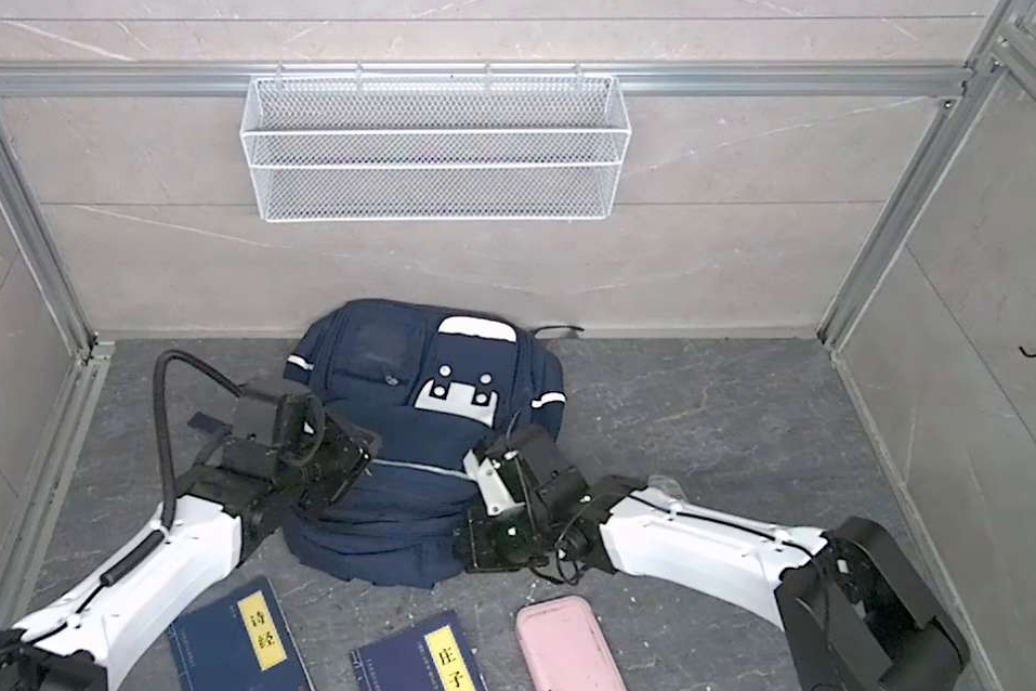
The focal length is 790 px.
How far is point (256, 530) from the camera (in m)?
0.635
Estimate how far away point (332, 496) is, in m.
0.802
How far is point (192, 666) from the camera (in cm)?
89.1
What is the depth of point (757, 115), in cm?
99.1
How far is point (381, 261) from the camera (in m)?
1.165
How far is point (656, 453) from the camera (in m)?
1.095
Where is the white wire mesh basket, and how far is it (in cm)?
(319, 147), 91.5 cm
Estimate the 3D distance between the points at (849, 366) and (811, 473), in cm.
28.2
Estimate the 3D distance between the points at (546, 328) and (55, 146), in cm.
73.1
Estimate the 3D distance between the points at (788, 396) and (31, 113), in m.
1.103
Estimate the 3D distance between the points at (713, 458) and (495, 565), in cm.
42.7
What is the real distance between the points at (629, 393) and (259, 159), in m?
0.616
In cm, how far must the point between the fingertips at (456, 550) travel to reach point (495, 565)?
10.6
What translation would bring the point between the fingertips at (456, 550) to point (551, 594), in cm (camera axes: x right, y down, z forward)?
11.6, 5.8, 2.9
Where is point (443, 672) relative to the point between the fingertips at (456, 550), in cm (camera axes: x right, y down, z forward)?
-1.7, 12.5, -5.1
